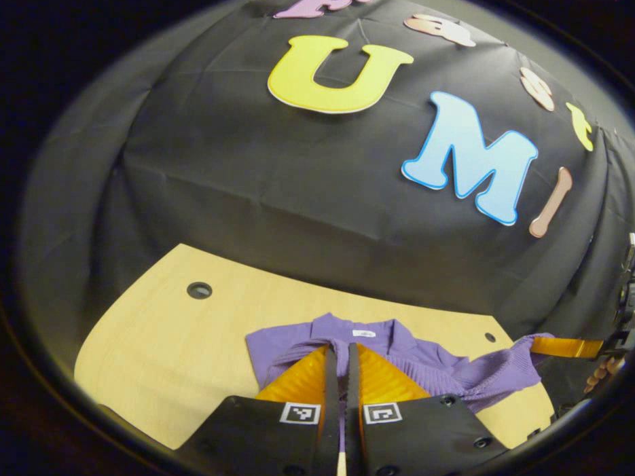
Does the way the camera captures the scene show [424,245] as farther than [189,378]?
Yes

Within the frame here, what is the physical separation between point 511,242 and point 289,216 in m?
0.690

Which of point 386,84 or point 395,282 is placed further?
point 395,282

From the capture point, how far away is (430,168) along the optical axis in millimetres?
438

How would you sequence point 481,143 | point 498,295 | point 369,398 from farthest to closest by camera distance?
point 498,295 → point 481,143 → point 369,398

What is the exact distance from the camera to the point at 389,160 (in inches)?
18.19

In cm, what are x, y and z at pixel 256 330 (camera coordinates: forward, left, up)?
(37.7, 12.4, -20.1)

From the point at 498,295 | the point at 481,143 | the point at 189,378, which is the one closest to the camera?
the point at 189,378

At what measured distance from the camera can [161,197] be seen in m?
0.553

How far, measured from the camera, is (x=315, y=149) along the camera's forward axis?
0.474 metres

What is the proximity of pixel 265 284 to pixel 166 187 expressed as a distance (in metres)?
0.464

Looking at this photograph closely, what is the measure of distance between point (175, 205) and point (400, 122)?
2.209 feet

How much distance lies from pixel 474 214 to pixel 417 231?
178mm

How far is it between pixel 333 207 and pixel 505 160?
0.504 metres

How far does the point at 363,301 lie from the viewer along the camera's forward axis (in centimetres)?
56.6

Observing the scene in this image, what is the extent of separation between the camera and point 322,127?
1.478ft

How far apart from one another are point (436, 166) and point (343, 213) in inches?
10.49

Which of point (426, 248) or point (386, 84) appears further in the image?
point (426, 248)

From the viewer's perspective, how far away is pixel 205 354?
11.22 inches

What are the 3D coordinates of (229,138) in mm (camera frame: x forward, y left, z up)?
(477, 235, 290)

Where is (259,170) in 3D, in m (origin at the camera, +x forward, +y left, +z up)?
(0.504, 0.146, 0.189)

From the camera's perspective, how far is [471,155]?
401 millimetres

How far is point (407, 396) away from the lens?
69 mm
